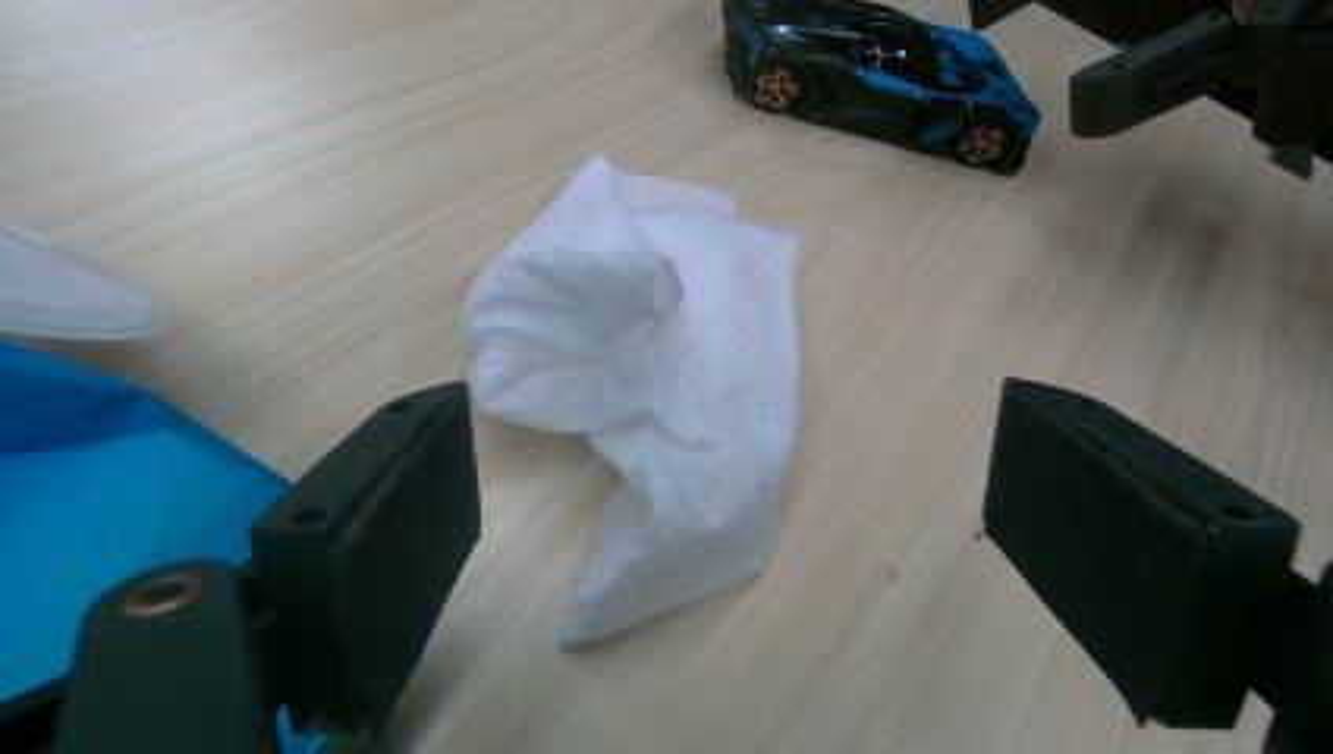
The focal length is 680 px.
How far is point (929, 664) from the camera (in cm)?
16.2
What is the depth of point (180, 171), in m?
0.195
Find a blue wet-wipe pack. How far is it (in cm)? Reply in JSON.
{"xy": [130, 494], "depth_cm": 9.9}
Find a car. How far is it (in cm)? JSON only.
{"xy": [900, 80], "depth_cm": 27.0}
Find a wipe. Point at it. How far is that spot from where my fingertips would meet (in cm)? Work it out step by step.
Where the fingertips would meet: at (725, 422), depth ≈ 11.4 cm
Wipe: at (630, 337), depth ≈ 15.0 cm
Forward = object depth − fingertip depth = 15.0 − 11.4 = 3.6 cm
Right of the fingertips ≈ -1.8 cm
Down from the fingertips ≈ -1.6 cm
Distance = √(forward² + right² + down²) = √(3.6² + (-1.8)² + (-1.6)²) = 4.3 cm
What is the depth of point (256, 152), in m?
0.205
